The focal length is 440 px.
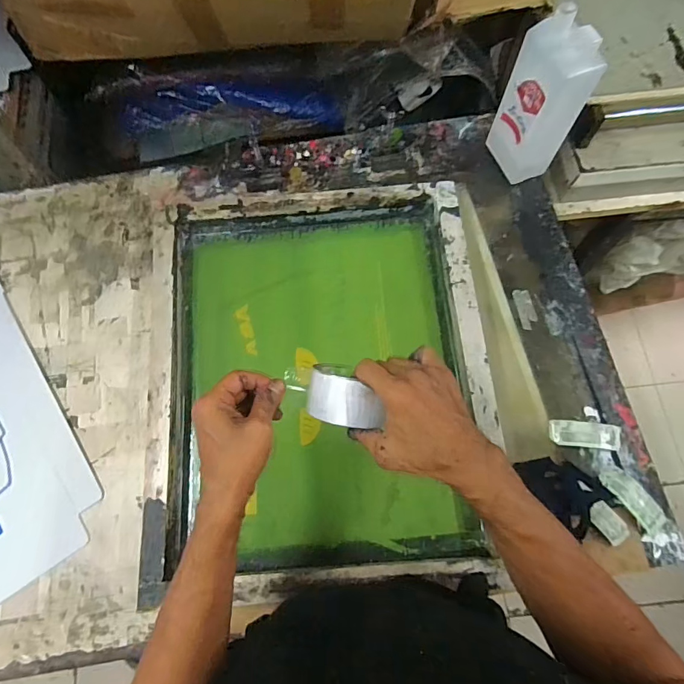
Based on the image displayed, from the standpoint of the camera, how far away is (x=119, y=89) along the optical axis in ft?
2.82

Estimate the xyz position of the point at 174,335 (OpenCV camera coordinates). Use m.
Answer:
(-0.234, -0.008, 0.606)

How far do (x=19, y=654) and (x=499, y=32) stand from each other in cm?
125.4

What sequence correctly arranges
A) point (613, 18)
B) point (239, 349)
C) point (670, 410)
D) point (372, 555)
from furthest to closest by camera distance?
1. point (670, 410)
2. point (613, 18)
3. point (239, 349)
4. point (372, 555)

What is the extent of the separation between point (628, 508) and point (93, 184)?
910mm

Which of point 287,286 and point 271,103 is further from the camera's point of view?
point 271,103

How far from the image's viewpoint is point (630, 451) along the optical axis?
57.9cm

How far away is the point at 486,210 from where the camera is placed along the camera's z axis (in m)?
0.73

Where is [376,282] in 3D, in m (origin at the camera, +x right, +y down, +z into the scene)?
(0.051, -0.088, 0.663)

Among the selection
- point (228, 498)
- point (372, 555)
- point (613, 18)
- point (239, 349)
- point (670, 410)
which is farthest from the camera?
point (670, 410)

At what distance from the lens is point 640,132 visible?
744mm

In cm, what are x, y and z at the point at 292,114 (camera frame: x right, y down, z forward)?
(-10.6, -47.9, 93.8)

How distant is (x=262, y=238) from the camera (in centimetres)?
69.9

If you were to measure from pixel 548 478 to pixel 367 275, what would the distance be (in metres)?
0.37

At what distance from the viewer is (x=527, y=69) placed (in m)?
0.59

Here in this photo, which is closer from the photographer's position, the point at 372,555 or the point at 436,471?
the point at 436,471

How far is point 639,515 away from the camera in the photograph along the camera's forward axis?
0.54m

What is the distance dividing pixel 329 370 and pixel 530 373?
33.2 cm

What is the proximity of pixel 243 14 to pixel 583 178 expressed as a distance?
1.834ft

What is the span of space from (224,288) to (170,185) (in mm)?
216

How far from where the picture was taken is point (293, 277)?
0.68 m

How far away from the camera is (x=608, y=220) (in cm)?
82.7

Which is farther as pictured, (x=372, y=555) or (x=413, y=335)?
(x=413, y=335)
